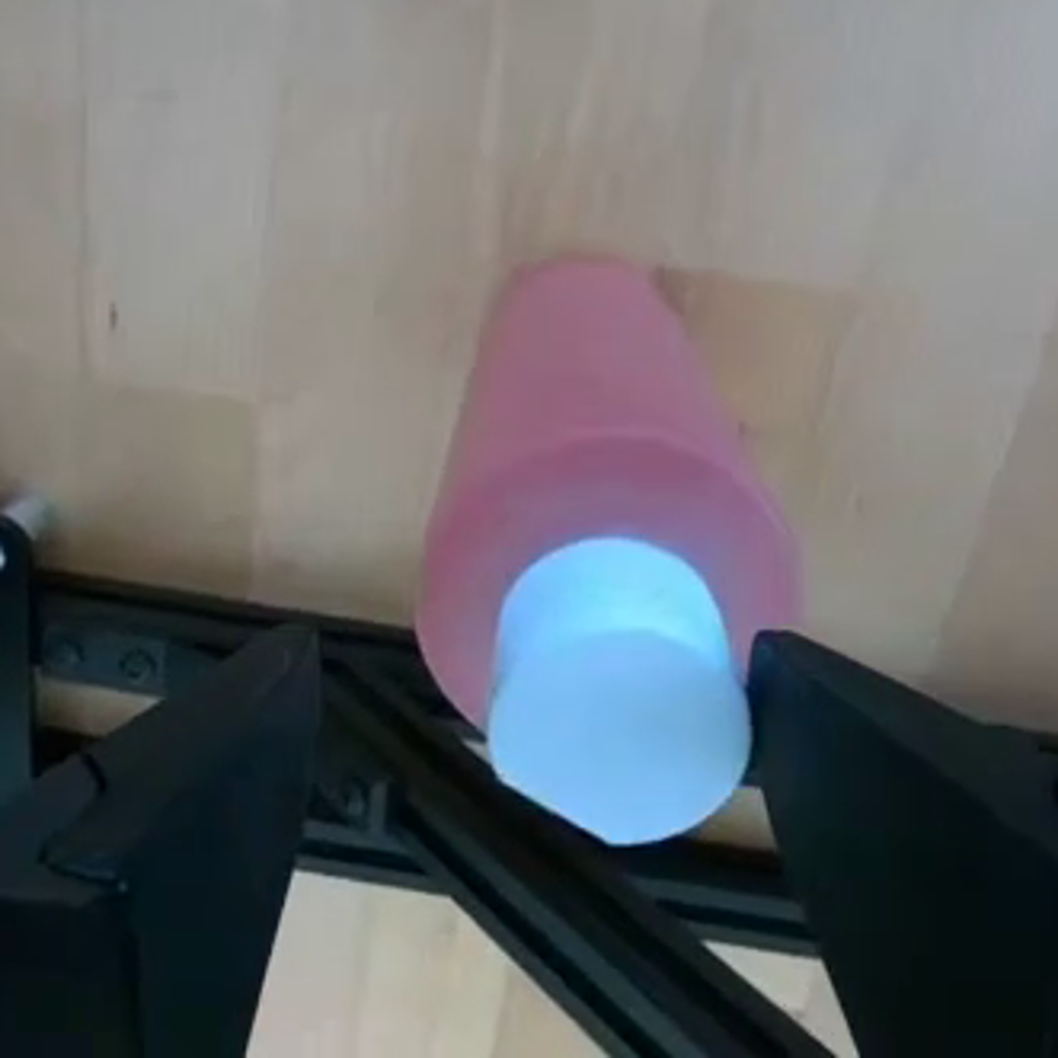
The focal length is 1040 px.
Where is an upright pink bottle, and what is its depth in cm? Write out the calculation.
Pixel: (602, 532)
Opposite edges: (435, 503), (798, 603)
Size in pixels = √((798 − 435)² + (603 − 503)²) = 377 px
Physical size ≈ 4.7 cm
Distance = focal length × physical size / size in pixels = 1040 × 4.7 / 377 = 13.0 cm
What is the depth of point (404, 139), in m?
0.239
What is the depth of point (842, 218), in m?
0.237
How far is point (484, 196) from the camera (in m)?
0.242
